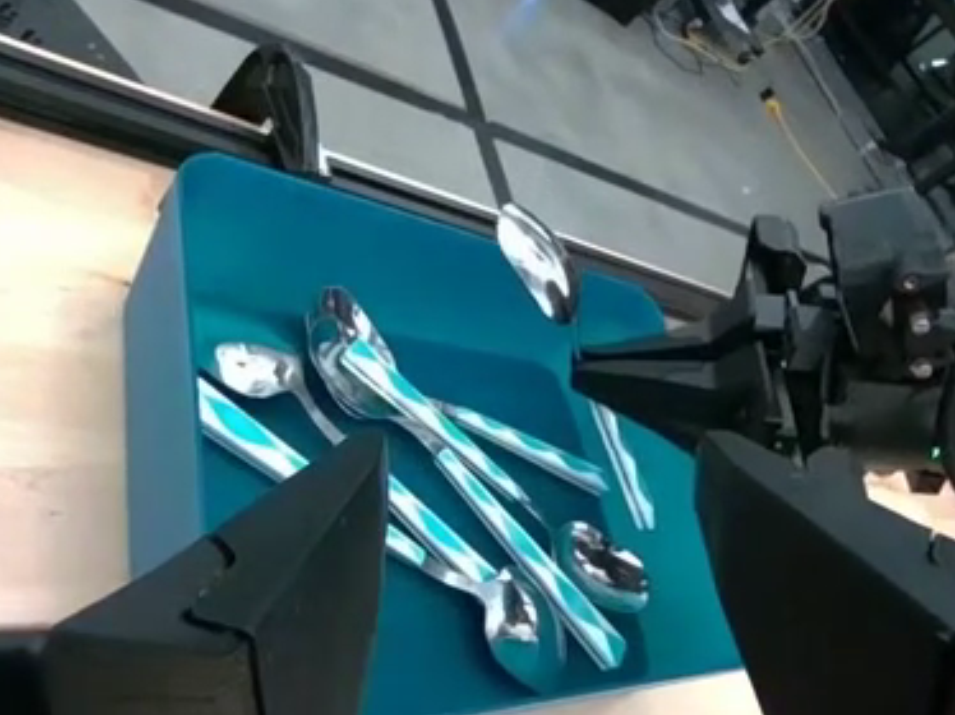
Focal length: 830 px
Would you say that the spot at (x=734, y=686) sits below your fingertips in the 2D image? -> Yes
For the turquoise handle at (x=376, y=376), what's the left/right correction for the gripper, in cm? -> Left by 4.8 cm
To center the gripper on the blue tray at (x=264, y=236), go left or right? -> Left
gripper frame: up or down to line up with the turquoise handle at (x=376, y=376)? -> Down
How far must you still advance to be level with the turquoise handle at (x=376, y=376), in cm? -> Approx. 21.4 cm
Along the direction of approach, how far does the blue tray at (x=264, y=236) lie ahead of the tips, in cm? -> Approx. 21.4 cm
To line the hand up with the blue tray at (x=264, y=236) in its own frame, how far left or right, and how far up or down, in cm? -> Left by 8.9 cm, down by 2.1 cm
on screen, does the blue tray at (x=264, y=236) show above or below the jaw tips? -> Above
